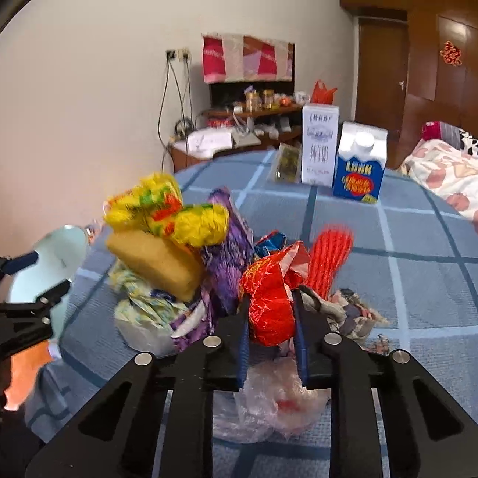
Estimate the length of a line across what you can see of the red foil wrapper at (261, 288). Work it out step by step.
Real size ≈ 2.7 cm
Edges: (240, 283), (291, 295)
Apparent size = √((291 − 240)² + (295 − 283)²) = 52 px
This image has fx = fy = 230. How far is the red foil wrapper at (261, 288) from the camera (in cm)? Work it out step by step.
Distance = focal length × real size ÷ apparent size = 230 × 2.7 ÷ 52 = 11.9 cm
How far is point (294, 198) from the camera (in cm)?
33.5
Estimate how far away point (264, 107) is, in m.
1.314
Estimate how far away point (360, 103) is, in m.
3.136
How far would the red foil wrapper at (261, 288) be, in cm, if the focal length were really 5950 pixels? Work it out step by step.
Distance = focal length × real size ÷ apparent size = 5950 × 2.7 ÷ 52 = 308.9 cm
